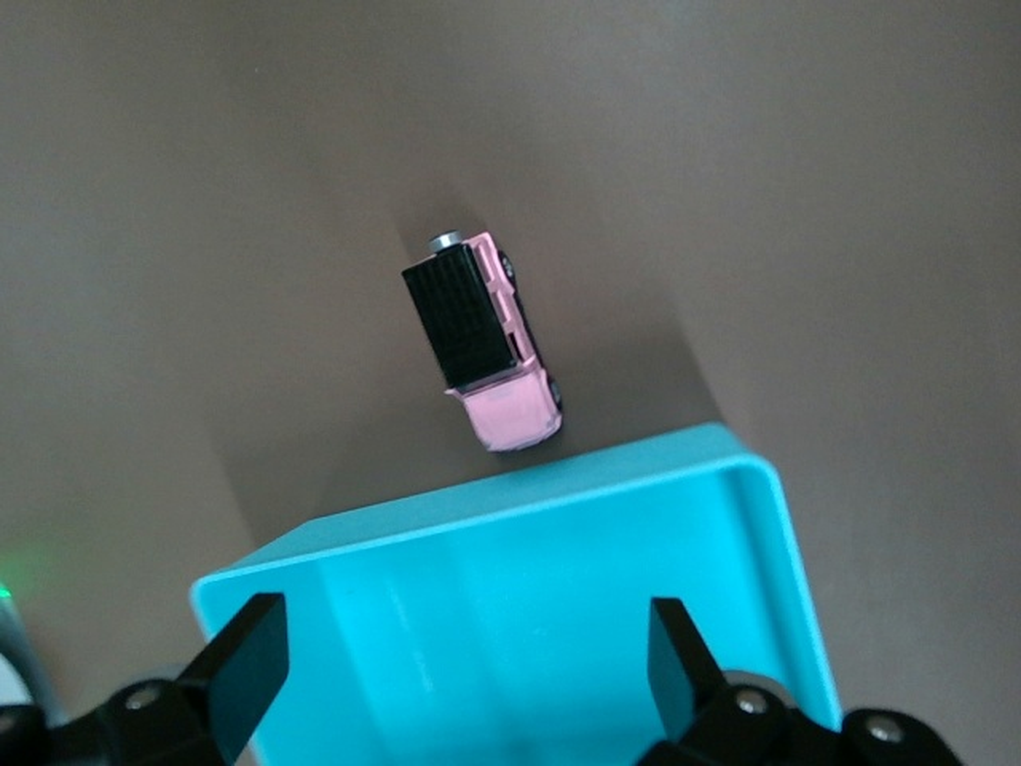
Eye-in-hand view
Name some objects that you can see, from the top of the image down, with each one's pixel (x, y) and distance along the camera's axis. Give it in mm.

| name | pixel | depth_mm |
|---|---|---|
| pink toy car | [469, 308] | 337 |
| blue plastic bin | [500, 619] | 416 |

